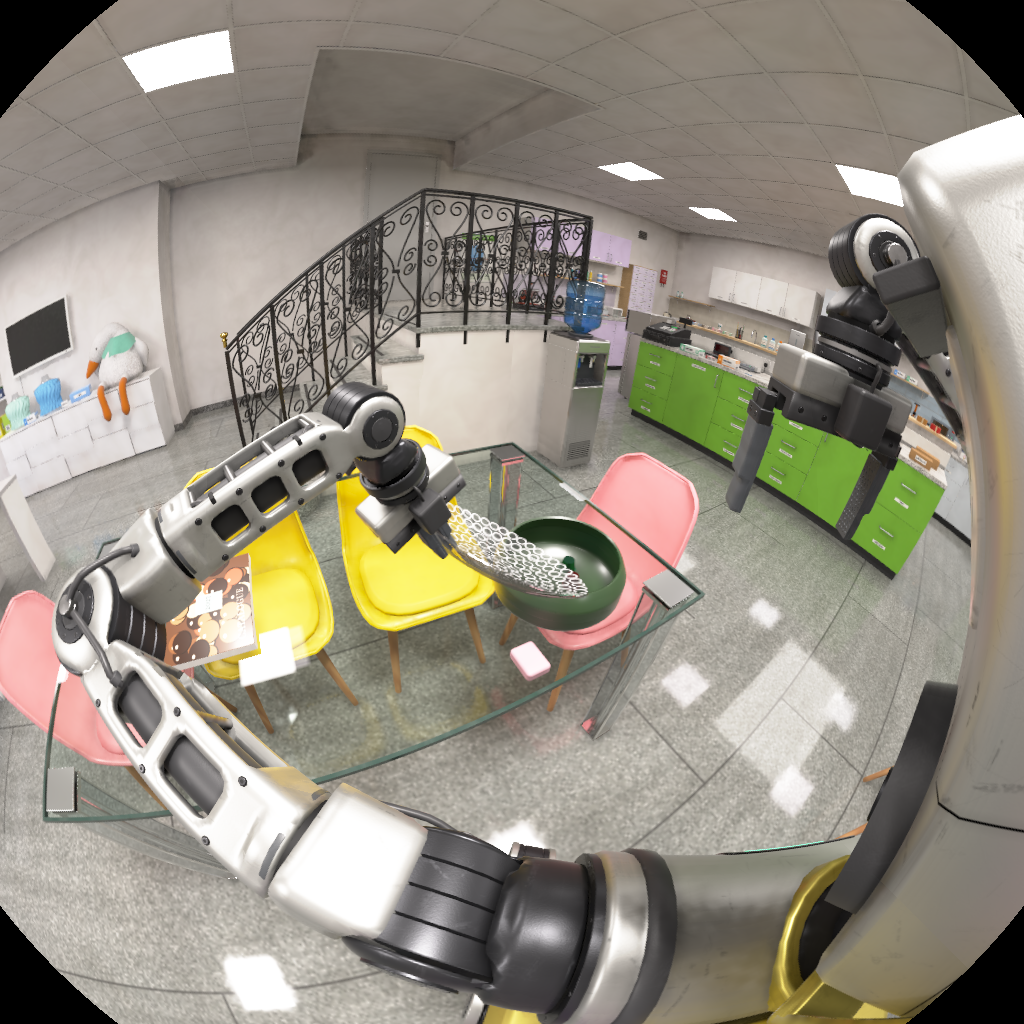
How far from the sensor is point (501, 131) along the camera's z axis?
2.657 m

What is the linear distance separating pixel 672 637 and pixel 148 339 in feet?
17.282

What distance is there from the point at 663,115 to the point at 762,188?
65.60 inches

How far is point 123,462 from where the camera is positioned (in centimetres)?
260.3

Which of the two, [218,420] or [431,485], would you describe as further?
[218,420]

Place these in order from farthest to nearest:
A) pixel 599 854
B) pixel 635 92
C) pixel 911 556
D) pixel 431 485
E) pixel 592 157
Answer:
pixel 592 157, pixel 911 556, pixel 635 92, pixel 431 485, pixel 599 854

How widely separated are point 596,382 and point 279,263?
3.916m

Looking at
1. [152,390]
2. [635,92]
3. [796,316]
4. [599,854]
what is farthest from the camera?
[796,316]

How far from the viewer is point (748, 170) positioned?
2090 mm

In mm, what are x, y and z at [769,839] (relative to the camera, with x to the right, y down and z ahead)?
(910, 1158, 806)

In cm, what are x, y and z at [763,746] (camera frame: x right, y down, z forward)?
(101.1, 94.2, 113.5)

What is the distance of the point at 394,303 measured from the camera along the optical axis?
3.946 meters

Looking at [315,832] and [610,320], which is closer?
[315,832]

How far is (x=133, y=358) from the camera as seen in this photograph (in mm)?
2335

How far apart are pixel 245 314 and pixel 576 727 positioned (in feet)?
16.640

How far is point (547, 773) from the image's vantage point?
110.6 cm

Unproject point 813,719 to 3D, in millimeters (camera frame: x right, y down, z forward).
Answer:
(1352, 930, 1199)

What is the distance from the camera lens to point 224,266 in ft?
9.687

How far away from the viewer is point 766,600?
72.46 inches

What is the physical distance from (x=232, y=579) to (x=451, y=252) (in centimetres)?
510.0

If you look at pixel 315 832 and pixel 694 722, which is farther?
pixel 694 722

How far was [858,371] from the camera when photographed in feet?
0.557

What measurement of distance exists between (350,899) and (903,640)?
3030 millimetres
